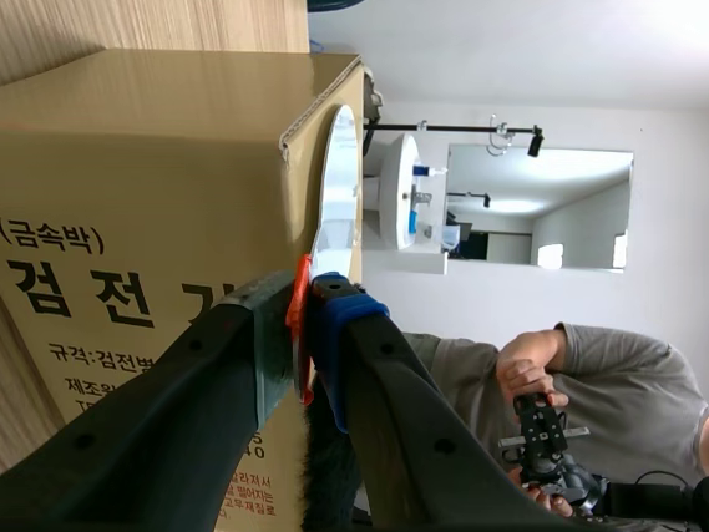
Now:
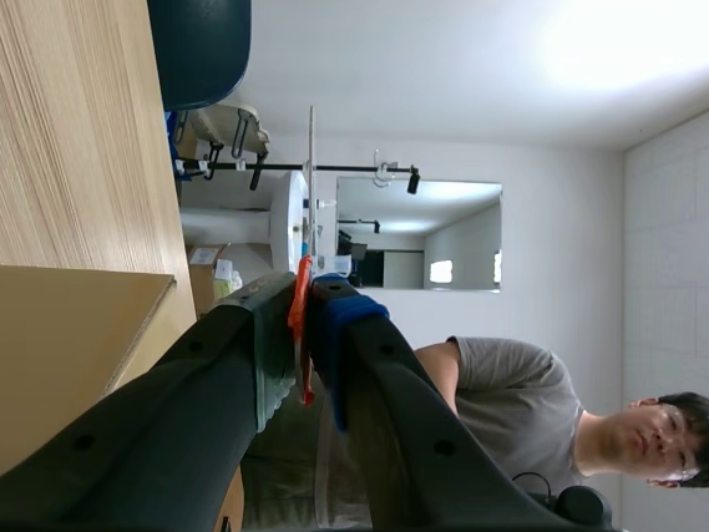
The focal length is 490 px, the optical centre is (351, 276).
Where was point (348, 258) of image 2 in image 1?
[456, 229]
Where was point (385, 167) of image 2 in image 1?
[505, 127]
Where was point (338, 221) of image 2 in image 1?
[447, 191]
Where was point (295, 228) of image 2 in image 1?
[405, 195]
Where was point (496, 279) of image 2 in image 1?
[617, 264]
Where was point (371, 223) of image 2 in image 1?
[481, 196]
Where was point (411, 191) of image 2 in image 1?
[532, 154]
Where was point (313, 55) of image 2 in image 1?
[436, 8]
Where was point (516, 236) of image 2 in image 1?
[646, 214]
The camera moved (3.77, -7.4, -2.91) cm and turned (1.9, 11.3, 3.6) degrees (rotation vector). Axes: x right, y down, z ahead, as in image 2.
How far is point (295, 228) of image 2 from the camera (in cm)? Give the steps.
In image 1: (405, 195)
Lens distortion: small
Corrected for the turn = (405, 195) rotated by (-1.9, -11.3, -3.6) degrees = (303, 212)
Disparity in y = 212 − 228 = -16 px
Pixels from centre = 212 − 276 = -64 px
Depth = (focal length × move down − pixels from centre × move ahead) ÷ disparity = (490 × (-7.4) − (-64) × (-2.91)) ÷ (-16) = (-3626 − 186.24) ÷ (-16) = -3812.24 ÷ (-16) = 238.3 cm
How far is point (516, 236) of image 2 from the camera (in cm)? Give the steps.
In image 1: (646, 214)
Lens distortion: small
Corrected for the turn = (646, 214) rotated by (-1.9, -11.3, -3.6) degrees = (523, 221)
Disparity in y = 221 − 236 = -15 px
Pixels from centre = 221 − 276 = -55 px
Depth = (focal length × move down − pixels from centre × move ahead) ÷ disparity = (490 × (-7.4) − (-55) × (-2.91)) ÷ (-15) = (-3626 − 160.05) ÷ (-15) = -3786.05 ÷ (-15) = 252.4 cm
